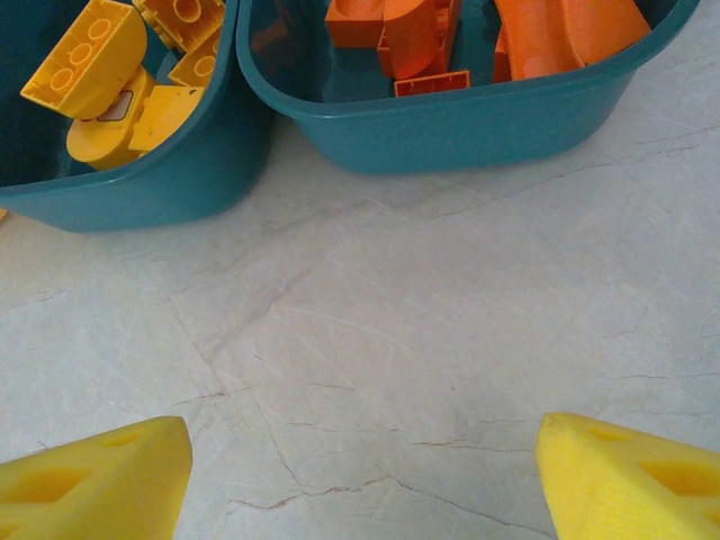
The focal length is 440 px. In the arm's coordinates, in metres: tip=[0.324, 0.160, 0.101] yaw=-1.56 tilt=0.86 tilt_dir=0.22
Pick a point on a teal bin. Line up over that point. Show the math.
Teal bin: pixel (335, 92)
Where the gripper would land: (414, 440)
Gap right in the picture ~ -0.031 m
Gap up in the picture ~ 0.173 m
Picture right, in the arm's axes = (cos(yaw), sin(yaw)) = (cos(-1.56), sin(-1.56)) = (0.011, -1.000)
Picture up, in the arm's axes = (-sin(yaw), cos(yaw)) = (1.000, 0.011)
Move = gap right * picture right + gap up * picture up = -0.031 * (0.011, -1.000) + 0.173 * (1.000, 0.011) = (0.173, 0.033) m
Target = tip + move = (0.324, 0.160) + (0.173, 0.033) = (0.497, 0.193) m
Length of the move = sqrt(0.173**2 + 0.033**2) = 0.176 m
Lined up to begin with (within 0.02 m)? 0.176 >= 0.02, so no
